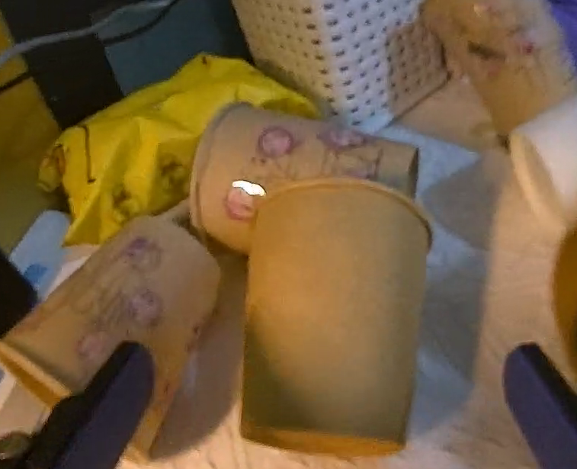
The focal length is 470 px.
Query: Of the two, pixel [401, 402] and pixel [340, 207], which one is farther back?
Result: Pixel [340, 207].
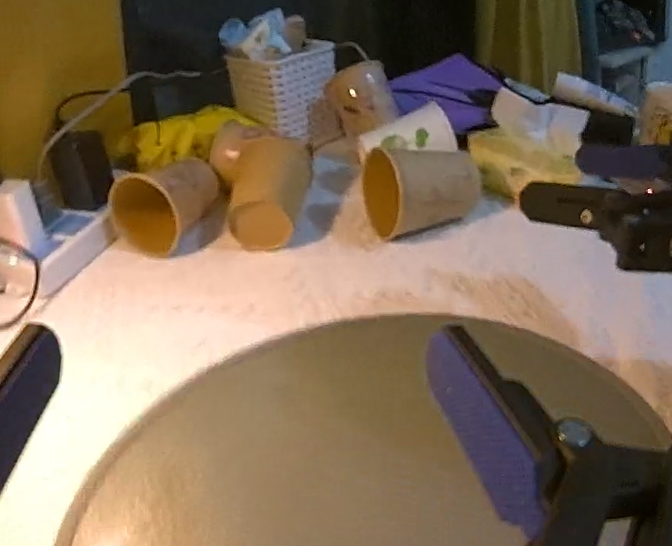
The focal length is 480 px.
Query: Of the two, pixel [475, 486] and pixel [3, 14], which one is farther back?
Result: Pixel [3, 14].
